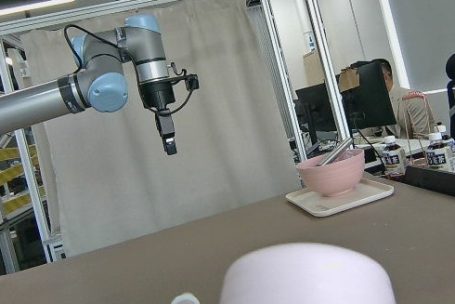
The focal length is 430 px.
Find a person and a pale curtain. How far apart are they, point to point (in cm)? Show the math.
Person: at (412, 111), depth ≈ 292.1 cm
Pale curtain: at (227, 155), depth ≈ 197.1 cm
Gap in the image plane ≈ 118.9 cm
Depth gap = 292.1 - 197.1 = 95.0 cm
Straight-line distance = √(gap in the image plane² + depth gap²) = √(118.9² + 95.0²) = 152.2 cm
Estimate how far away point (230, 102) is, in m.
2.001
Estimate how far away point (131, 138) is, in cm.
190.0
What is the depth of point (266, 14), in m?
2.054
